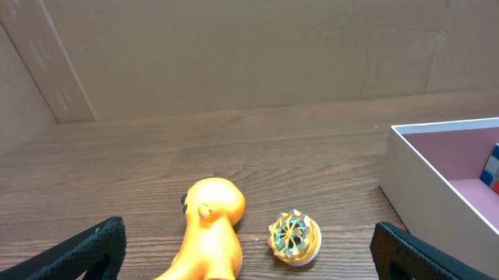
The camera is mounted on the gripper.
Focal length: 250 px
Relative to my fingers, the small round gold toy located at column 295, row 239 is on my right.
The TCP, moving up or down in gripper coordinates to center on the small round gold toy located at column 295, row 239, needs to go 123 mm down.
